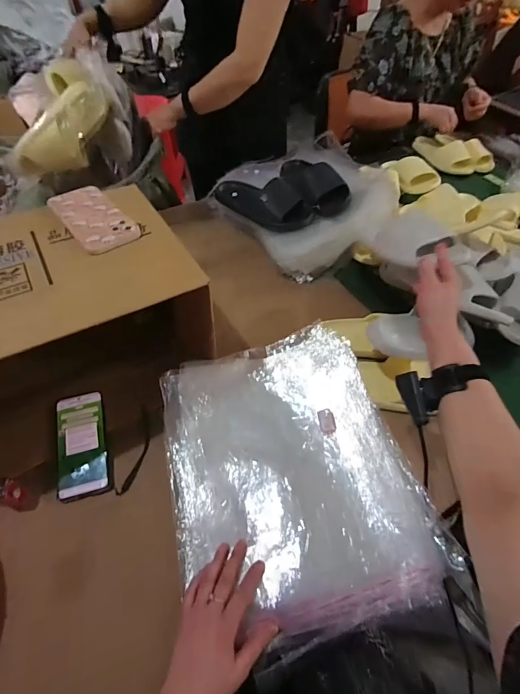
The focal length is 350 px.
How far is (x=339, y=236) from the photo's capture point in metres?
0.808

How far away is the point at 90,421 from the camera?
565 millimetres

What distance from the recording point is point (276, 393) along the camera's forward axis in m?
0.598

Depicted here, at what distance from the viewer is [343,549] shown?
480mm

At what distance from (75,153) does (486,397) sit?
1002mm

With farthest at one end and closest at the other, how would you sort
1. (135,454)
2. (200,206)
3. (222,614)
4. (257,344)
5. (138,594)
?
(200,206), (257,344), (135,454), (138,594), (222,614)

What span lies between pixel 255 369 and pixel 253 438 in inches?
4.86

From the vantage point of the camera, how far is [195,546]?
1.582 feet

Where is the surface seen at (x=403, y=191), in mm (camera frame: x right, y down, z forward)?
(422, -458, 1020)

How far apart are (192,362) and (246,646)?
0.391 meters

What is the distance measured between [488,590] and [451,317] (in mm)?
310

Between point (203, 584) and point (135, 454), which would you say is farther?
point (135, 454)

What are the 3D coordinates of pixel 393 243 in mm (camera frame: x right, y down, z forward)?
(279, -216, 724)

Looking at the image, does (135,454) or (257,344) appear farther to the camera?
(257,344)

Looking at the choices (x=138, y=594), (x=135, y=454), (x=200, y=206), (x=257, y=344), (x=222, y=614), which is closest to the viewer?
(x=222, y=614)

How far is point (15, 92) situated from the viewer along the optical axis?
6.427 ft

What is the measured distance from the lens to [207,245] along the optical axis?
2.870ft

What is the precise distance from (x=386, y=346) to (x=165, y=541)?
18.52 inches

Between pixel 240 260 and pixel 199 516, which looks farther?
pixel 240 260

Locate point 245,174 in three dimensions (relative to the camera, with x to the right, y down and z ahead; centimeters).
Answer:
(-4.2, -49.4, 99.4)

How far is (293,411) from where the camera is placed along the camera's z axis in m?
0.584

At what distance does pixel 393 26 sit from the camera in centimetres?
113.7

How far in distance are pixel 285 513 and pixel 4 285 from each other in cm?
48.7
